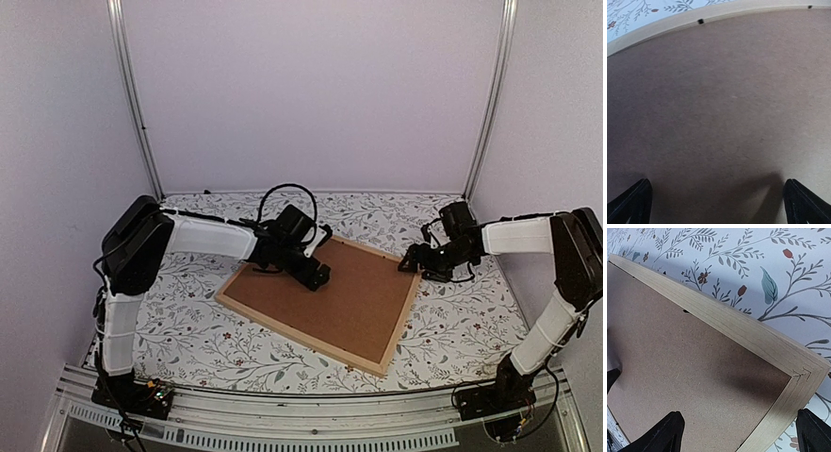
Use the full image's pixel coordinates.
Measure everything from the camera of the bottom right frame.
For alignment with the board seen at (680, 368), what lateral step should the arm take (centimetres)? left 5.8
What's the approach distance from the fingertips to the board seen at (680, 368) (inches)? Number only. 2.5
